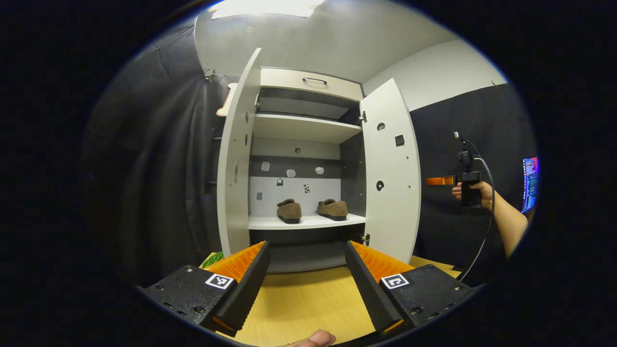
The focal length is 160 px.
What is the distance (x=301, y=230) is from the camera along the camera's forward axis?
743mm

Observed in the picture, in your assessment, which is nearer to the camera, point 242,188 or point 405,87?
point 242,188

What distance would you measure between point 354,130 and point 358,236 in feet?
1.742

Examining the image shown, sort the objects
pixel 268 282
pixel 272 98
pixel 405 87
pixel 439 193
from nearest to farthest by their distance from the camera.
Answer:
pixel 268 282
pixel 272 98
pixel 439 193
pixel 405 87

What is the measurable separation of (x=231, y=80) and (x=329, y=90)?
710mm

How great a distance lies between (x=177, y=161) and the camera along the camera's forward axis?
1.785 ft

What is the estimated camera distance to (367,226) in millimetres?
541

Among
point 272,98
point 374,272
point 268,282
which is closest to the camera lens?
point 374,272

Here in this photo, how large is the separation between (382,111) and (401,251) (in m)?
0.530

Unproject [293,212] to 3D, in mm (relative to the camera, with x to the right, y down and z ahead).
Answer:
(-49, 143, 506)

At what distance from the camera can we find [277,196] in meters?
0.741

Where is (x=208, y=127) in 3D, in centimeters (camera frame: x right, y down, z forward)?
(-58.1, -31.4, 72.0)

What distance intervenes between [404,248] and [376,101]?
0.584 m

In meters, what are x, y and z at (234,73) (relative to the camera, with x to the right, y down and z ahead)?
(-0.527, -0.823, 0.773)

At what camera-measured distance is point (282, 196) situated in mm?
748

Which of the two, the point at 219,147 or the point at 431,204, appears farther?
the point at 431,204

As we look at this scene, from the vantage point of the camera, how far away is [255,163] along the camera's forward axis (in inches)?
28.28

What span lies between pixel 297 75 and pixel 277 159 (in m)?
0.477

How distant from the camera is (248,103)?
35.2 centimetres

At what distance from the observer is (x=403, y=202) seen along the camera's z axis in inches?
14.85

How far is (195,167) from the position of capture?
676 millimetres

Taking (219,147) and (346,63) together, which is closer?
(219,147)

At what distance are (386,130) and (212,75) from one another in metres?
1.197
